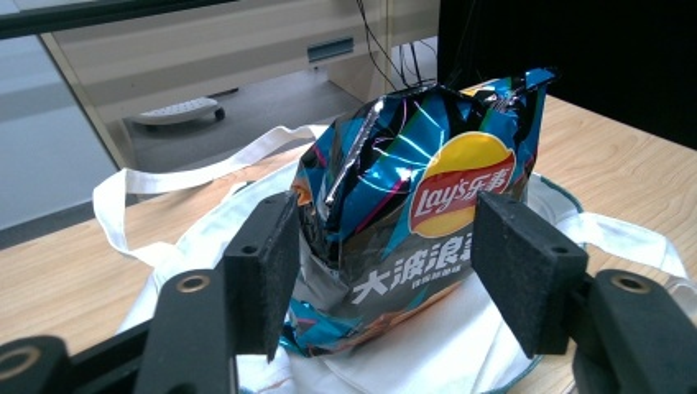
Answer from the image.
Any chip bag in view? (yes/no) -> Yes
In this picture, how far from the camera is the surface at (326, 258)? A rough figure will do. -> 169 mm
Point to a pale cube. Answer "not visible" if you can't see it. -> not visible
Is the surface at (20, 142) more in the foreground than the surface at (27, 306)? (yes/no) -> No
